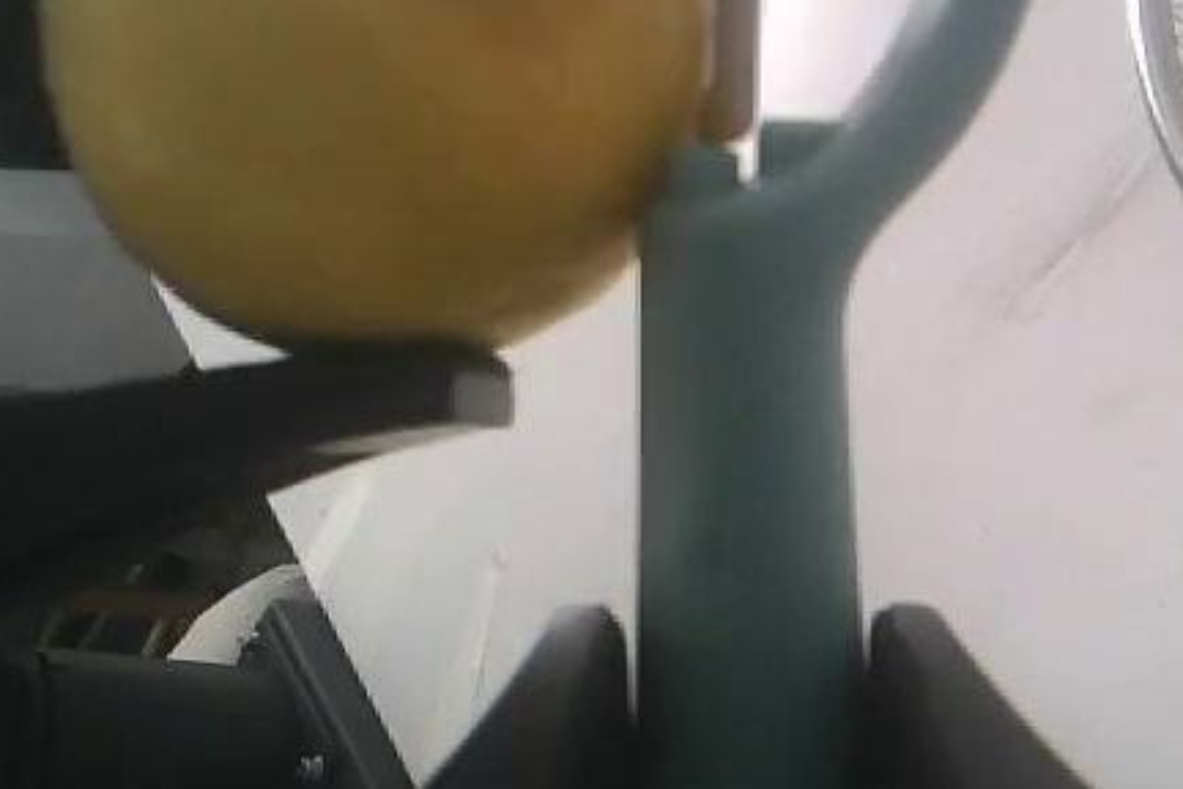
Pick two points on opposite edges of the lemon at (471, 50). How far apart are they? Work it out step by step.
Physical size ≈ 5.2 cm
Endpoints: (45, 50), (707, 50)
Size in the image = 707 - 45 = 662 px
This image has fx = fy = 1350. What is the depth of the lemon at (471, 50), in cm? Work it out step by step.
Distance = focal length * physical size / size in the image = 1350 * 5.2 / 662 = 10.6 cm
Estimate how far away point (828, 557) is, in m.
0.10
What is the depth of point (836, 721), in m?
0.10
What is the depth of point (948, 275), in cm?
33.4
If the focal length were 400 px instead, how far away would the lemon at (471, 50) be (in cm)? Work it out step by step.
Distance = focal length * physical size / size in the image = 400 * 5.2 / 662 = 3.1 cm
